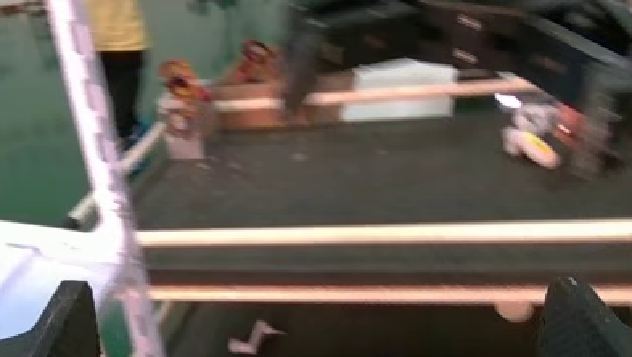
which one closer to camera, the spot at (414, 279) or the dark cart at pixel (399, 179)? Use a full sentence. Comparing the spot at (414, 279) and the dark cart at pixel (399, 179), the smaller distance from the camera belongs to the spot at (414, 279).
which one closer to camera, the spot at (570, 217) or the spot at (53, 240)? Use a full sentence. Comparing the spot at (570, 217) and the spot at (53, 240), the smaller distance from the camera belongs to the spot at (53, 240).
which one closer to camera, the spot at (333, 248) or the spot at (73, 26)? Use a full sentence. Comparing the spot at (333, 248) and the spot at (73, 26), the smaller distance from the camera belongs to the spot at (73, 26).
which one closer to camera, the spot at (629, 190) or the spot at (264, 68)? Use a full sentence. Comparing the spot at (629, 190) and the spot at (264, 68), the smaller distance from the camera belongs to the spot at (629, 190).
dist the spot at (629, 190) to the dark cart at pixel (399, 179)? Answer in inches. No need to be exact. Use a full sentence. The direct distance between the spot at (629, 190) and the dark cart at pixel (399, 179) works out to 16 inches.
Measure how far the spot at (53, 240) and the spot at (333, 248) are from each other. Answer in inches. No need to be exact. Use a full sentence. The vector from the spot at (53, 240) to the spot at (333, 248) has a length of 24 inches.
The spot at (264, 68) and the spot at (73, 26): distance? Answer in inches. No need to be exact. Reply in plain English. Straight-line distance, the spot at (264, 68) to the spot at (73, 26): 59 inches.
